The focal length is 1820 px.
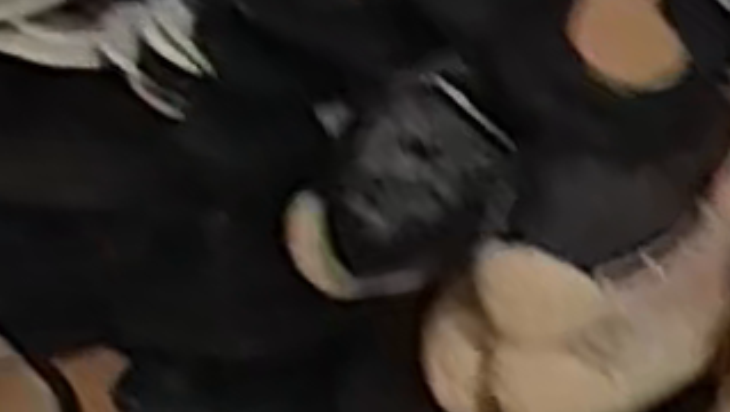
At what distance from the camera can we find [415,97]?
0.831 meters

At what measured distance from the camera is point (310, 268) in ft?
2.769

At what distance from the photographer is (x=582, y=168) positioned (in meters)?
0.758

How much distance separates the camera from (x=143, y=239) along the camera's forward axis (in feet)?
2.990

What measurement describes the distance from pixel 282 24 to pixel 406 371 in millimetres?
181

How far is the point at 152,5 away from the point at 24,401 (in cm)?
21.8

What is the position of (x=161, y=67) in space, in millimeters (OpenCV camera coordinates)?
(-105, -71, 934)

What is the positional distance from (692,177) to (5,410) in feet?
1.114

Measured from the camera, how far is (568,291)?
0.734 m

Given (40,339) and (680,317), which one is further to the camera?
(40,339)

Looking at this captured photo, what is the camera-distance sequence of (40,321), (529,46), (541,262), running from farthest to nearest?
(40,321) → (529,46) → (541,262)

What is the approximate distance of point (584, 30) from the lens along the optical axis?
2.461ft

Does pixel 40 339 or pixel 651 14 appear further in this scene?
pixel 40 339

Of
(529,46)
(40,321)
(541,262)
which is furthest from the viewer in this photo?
(40,321)

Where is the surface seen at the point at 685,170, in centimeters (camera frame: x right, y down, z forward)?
(13.4, -1.5, 76.3)

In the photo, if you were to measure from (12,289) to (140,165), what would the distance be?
0.292 ft

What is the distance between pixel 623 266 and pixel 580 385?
5.2 cm

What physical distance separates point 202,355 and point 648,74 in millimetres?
275

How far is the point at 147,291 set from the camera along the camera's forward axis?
2.969ft

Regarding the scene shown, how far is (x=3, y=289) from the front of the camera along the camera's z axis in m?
0.909

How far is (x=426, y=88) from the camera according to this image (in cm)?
82.7

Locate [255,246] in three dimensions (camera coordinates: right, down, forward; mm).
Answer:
(-54, 20, 901)

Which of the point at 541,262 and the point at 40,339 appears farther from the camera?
the point at 40,339
